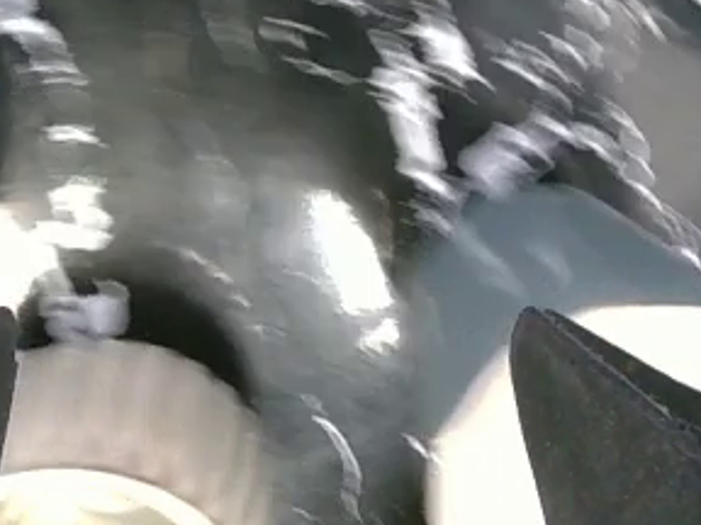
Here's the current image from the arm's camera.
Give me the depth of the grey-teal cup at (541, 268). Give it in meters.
0.216 m.

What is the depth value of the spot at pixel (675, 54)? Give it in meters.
0.287 m.

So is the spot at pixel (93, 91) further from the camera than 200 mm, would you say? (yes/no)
Yes.

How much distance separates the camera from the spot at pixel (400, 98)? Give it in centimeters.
28.4 cm.

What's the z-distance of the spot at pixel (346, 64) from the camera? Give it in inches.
10.9 in.

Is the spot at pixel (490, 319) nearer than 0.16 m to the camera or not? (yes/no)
No.

